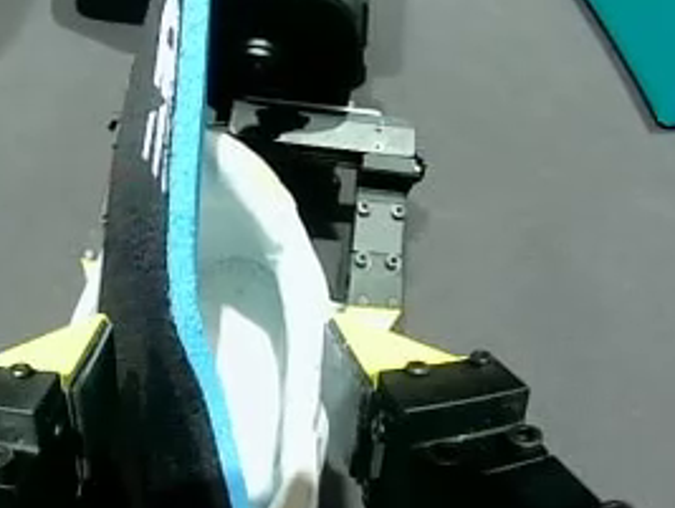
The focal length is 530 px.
Query: What's the depth to the point at x=342, y=87? I need it in cm. A rough figure will do. Answer in a sentence.
Result: Relative to the camera, the point at x=342, y=87 sits at a depth of 20 cm.
Query: distance from camera to the point at x=233, y=1? I need it in cm. A rough figure will do. Answer in a sentence.
Result: From where the picture was taken, the point at x=233, y=1 is about 15 cm away.
Query: hey which is further back, the point at x=481, y=211 or the point at x=506, y=36
Answer in a sentence.
Result: From the camera's viewpoint, the farther of the point at x=481, y=211 and the point at x=506, y=36 is the point at x=506, y=36.
Query: distance camera the point at x=297, y=175
I need it in cm. A rough figure will do. Answer in a sentence.
Result: Relative to the camera, the point at x=297, y=175 sits at a depth of 27 cm.
Query: camera to the point at x=69, y=228 distance pls
I need it in cm. A rough figure will do. Tell me briefly.
Result: The scene depth at the point at x=69, y=228 is 26 cm.
Query: Would you say the point at x=481, y=329 lies more than 11 cm from where the camera is? Yes or no?
Result: Yes.
Query: Using depth, how far is the point at x=481, y=329 from the point at x=342, y=87? I need it in cm. A rough figure will do. Answer in a sentence.
Result: Taking depth into account, the point at x=481, y=329 and the point at x=342, y=87 are 13 cm apart.
